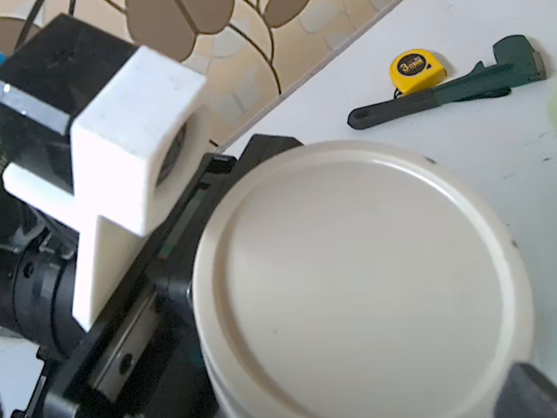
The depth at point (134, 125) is 120 millimetres.
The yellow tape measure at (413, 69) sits 632 millimetres from the camera.
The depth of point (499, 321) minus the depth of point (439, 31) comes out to -544 millimetres.
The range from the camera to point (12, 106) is 118 millimetres.
